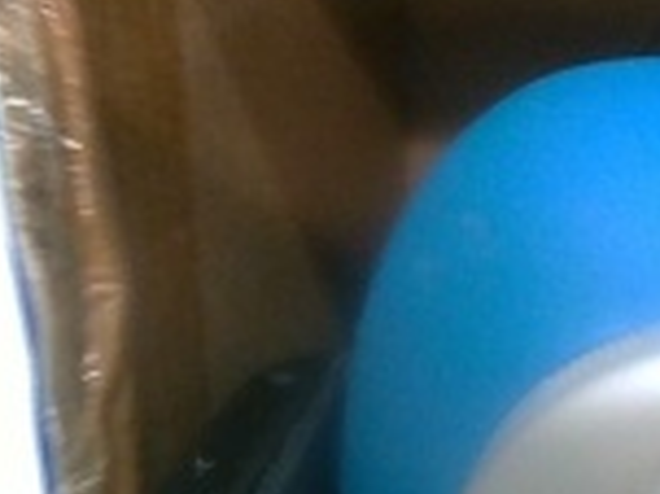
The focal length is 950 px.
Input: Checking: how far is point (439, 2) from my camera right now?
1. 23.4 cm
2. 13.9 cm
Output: 1. 23.4 cm
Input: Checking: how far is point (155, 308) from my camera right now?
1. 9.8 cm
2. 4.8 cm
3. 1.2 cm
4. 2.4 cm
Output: 1. 9.8 cm
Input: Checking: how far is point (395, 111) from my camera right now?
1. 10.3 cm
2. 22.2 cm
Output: 2. 22.2 cm
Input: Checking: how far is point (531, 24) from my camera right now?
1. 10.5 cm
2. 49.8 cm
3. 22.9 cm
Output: 3. 22.9 cm
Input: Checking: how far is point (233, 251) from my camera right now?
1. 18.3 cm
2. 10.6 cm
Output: 2. 10.6 cm
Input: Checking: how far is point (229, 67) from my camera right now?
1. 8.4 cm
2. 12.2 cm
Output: 2. 12.2 cm
